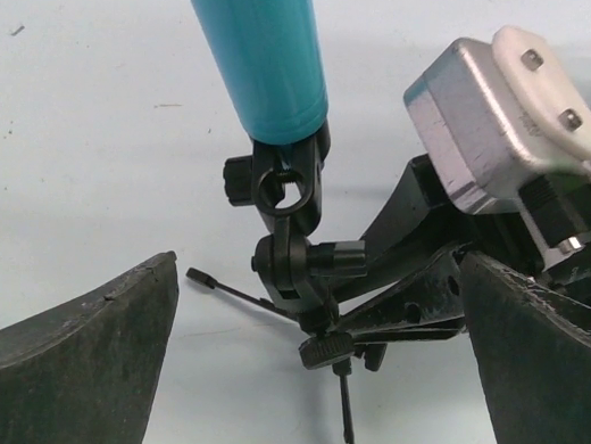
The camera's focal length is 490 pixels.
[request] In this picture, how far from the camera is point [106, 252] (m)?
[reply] It's roughly 0.396 m from the lens.
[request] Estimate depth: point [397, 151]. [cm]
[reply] Looks like 38.9 cm.
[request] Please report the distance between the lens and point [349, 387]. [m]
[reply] Looks like 0.329 m.
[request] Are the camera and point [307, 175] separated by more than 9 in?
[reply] nope
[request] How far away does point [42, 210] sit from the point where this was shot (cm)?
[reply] Estimated at 42.1 cm.
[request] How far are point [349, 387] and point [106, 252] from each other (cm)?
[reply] That's roughly 21.5 cm.
